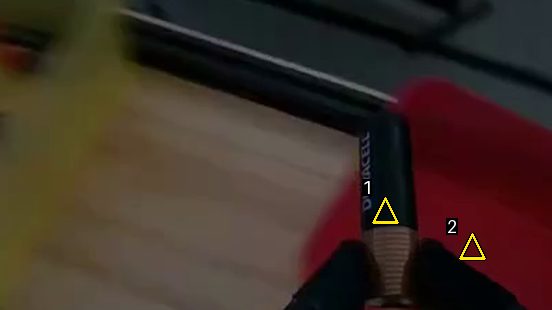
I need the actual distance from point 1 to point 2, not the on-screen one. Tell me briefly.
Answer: Straight-line distance, point 1 to point 2: 6.4 inches.
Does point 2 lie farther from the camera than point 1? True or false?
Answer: True
